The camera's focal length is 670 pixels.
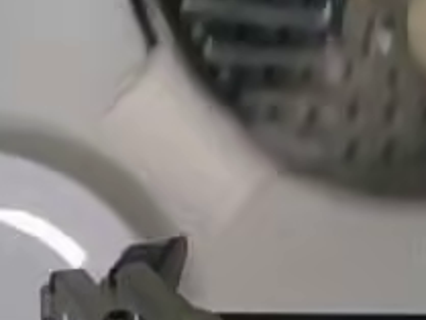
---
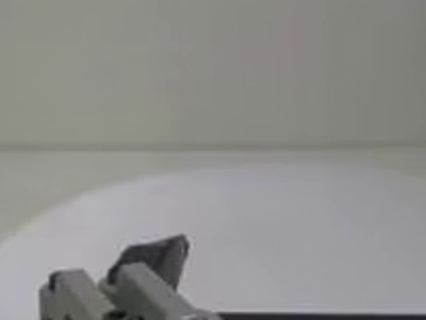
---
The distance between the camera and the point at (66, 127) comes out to seventy-two centimetres.
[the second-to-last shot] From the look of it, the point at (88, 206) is fifty-one centimetres from the camera.
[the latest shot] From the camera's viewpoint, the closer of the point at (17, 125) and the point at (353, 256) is the point at (353, 256).
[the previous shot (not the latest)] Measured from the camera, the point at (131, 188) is fifty-four centimetres away.
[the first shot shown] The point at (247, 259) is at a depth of fifty-seven centimetres.
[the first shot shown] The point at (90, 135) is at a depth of fifty-three centimetres.
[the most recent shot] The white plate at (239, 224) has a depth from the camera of forty-seven centimetres.
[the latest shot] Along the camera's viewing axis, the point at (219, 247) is forty-four centimetres out.
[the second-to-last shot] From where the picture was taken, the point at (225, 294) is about fifty-seven centimetres away.
